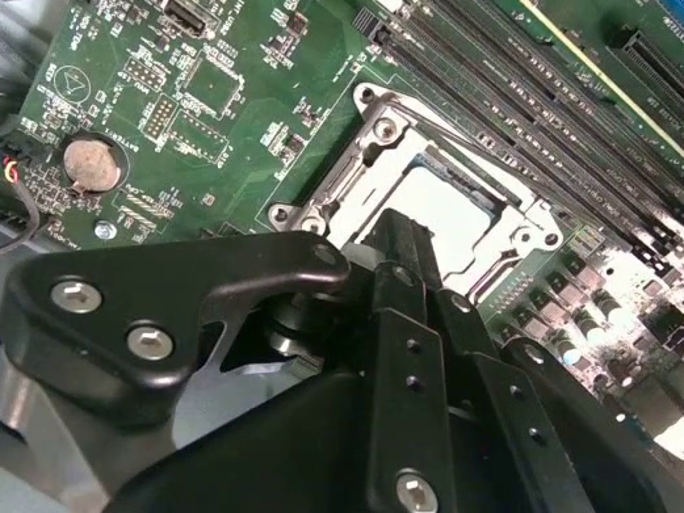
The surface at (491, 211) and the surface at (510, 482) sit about 14.2 centimetres from each other.
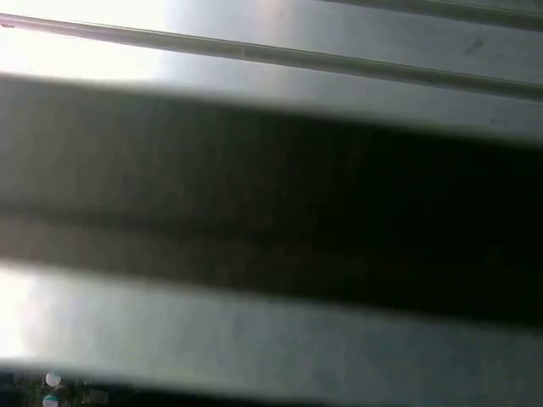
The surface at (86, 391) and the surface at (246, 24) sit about 22.1 centimetres from each other.
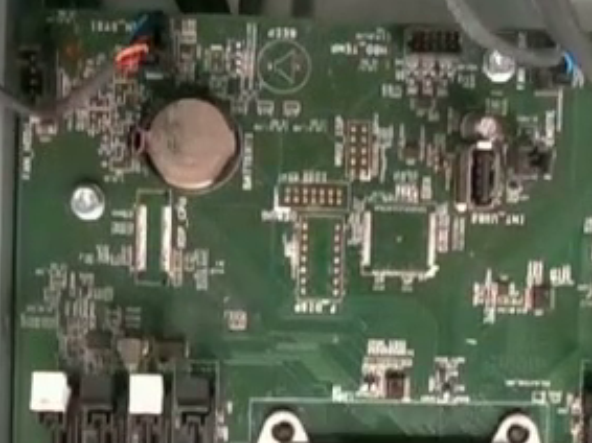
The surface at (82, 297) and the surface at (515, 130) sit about 11.0 centimetres from each other.
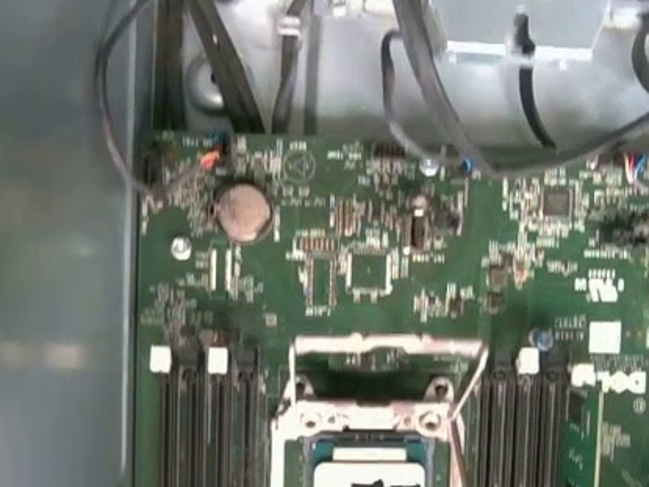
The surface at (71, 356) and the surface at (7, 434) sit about 4.2 centimetres from each other.
